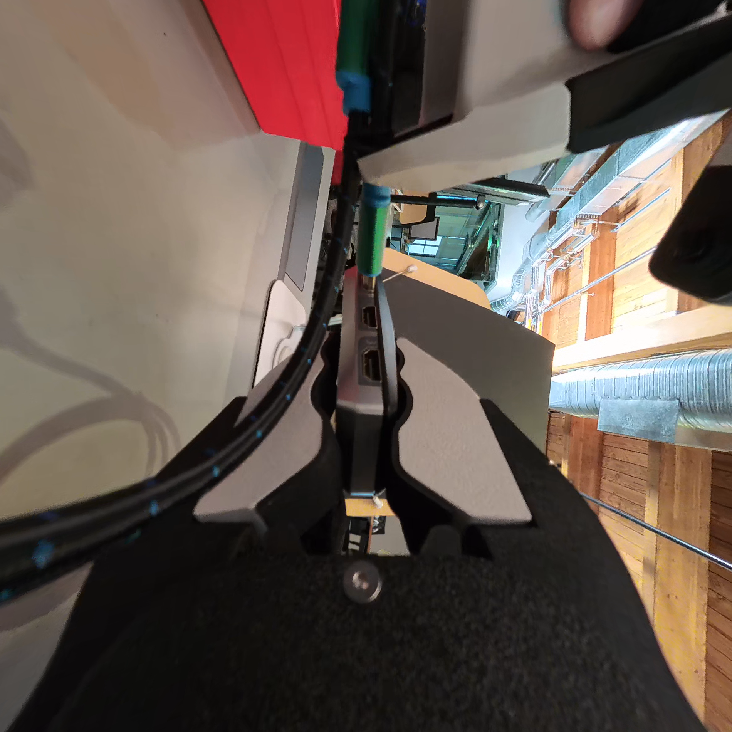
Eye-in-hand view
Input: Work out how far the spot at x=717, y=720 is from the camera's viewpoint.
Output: 220.2cm
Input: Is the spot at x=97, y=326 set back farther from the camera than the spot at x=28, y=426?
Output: yes
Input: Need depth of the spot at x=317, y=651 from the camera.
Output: 4.2cm
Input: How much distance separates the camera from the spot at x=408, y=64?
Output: 9.5cm
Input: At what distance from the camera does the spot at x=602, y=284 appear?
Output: 390.3cm
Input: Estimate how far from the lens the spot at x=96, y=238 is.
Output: 17.2cm
